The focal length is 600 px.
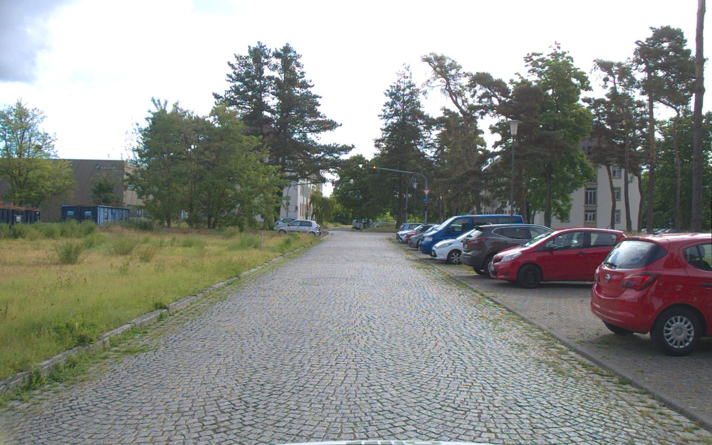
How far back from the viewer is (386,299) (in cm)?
1228

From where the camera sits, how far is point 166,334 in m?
8.65

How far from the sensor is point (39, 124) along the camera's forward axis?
73688 mm

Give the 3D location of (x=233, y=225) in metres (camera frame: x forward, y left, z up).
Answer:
(47.58, 10.16, -0.52)

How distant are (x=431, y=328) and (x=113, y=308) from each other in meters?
4.84

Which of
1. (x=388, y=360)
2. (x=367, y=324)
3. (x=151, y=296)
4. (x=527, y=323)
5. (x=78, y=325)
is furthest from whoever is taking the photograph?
(x=151, y=296)

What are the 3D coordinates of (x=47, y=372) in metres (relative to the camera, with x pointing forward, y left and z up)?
(6.17, 3.24, -1.50)

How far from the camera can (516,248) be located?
15.9m

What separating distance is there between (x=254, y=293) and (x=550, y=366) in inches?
303

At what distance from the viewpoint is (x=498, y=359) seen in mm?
6938

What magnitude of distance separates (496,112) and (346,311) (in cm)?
4148

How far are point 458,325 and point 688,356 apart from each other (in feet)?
10.4

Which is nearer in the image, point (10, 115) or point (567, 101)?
point (567, 101)

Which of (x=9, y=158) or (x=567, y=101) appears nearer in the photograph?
(x=567, y=101)

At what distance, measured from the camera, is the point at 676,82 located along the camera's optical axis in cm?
4837

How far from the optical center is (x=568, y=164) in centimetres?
5937

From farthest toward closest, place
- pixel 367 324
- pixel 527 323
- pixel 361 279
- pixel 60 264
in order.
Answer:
pixel 60 264
pixel 361 279
pixel 527 323
pixel 367 324

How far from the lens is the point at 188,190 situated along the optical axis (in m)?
51.1

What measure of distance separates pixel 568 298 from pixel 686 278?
5.99 metres

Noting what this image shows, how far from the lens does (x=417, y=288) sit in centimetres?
1458

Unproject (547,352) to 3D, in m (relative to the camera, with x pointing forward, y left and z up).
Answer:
(7.94, -2.46, -1.68)

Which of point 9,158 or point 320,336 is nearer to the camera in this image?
point 320,336

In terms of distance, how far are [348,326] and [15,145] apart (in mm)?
75770
